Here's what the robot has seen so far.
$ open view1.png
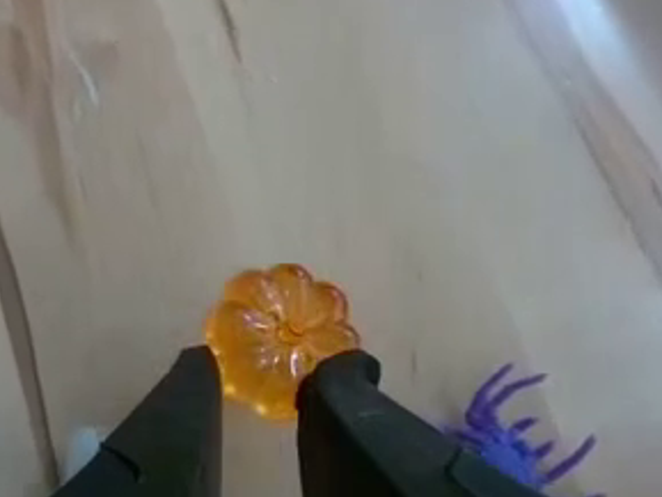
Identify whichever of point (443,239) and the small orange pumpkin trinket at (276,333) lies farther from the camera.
Seen from the camera, of point (443,239) and the small orange pumpkin trinket at (276,333) the further one is point (443,239).

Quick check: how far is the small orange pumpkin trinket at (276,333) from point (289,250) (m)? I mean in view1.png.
distance from the small orange pumpkin trinket at (276,333) to point (289,250) is roughly 0.030 meters

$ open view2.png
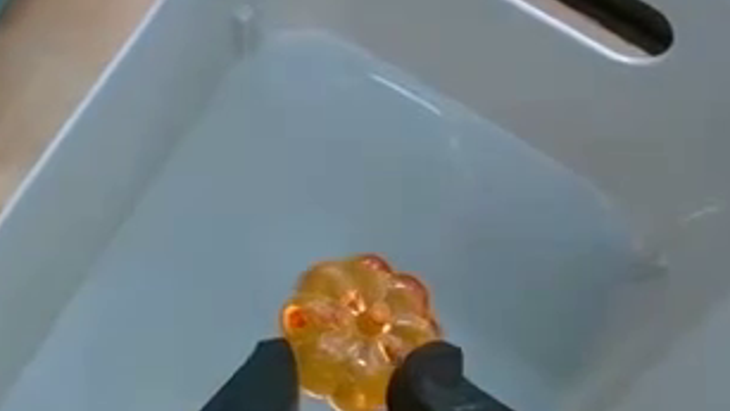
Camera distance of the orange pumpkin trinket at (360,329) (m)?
The orange pumpkin trinket at (360,329) sits 0.108 meters from the camera.

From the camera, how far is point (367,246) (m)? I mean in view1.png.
The range from the camera to point (367,246) is 0.141 meters.

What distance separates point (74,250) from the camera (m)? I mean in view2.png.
Point (74,250) is at a depth of 0.182 meters.

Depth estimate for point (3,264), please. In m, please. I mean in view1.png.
Point (3,264) sits 0.118 meters from the camera.

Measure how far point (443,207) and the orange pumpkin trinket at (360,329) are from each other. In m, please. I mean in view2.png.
The Euclidean distance from point (443,207) to the orange pumpkin trinket at (360,329) measures 0.109 meters.

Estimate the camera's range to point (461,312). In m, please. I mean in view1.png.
The distance from the camera to point (461,312) comes out to 0.142 meters.

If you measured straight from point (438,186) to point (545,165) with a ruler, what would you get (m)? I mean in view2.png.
In the real scene, point (438,186) and point (545,165) are separated by 0.029 meters, point to point.

